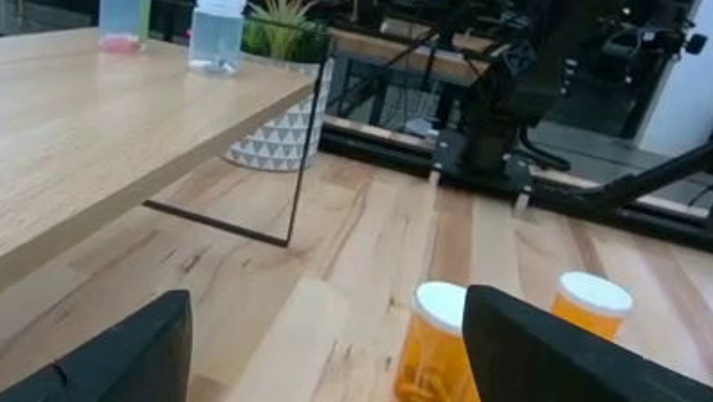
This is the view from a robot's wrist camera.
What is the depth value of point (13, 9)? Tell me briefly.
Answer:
About 3.70 m from the camera.
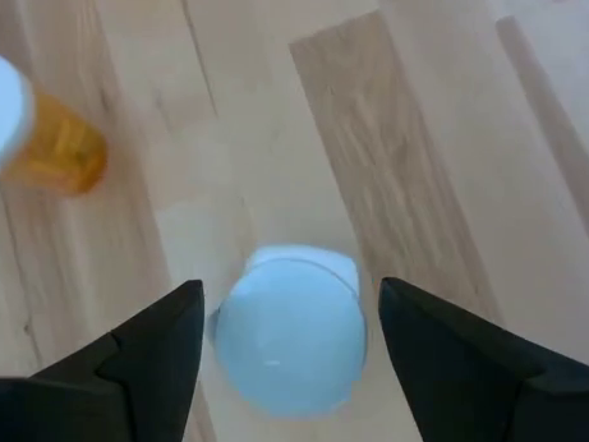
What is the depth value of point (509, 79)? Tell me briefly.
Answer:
About 0.20 m from the camera.
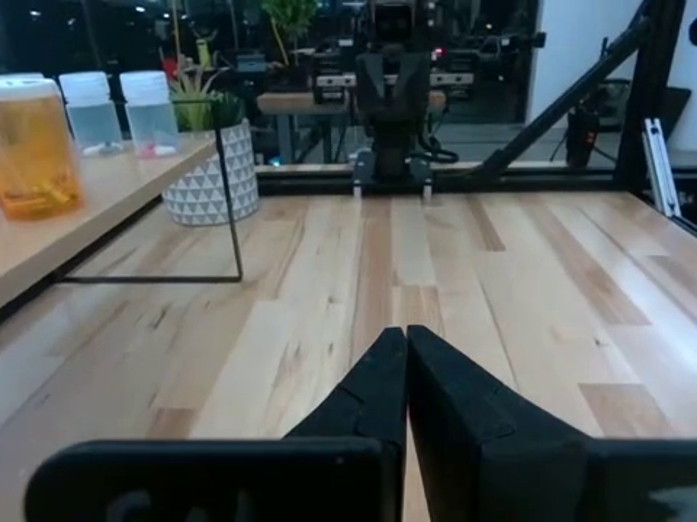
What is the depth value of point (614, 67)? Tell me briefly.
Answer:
About 0.65 m from the camera.
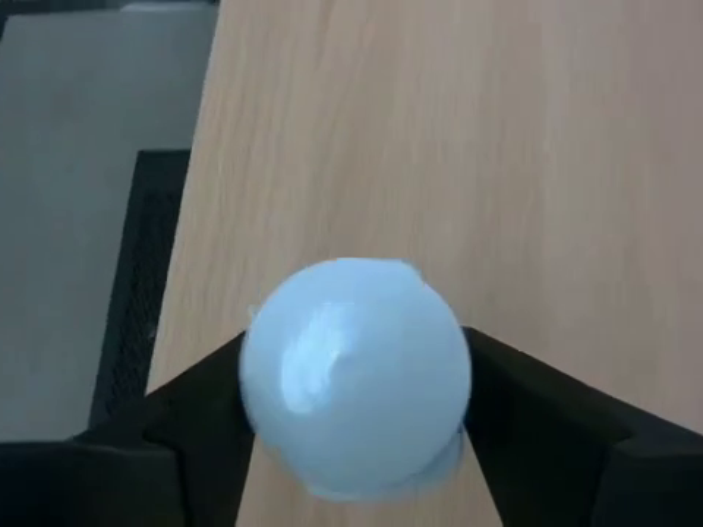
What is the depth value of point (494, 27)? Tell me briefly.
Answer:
About 0.19 m from the camera.
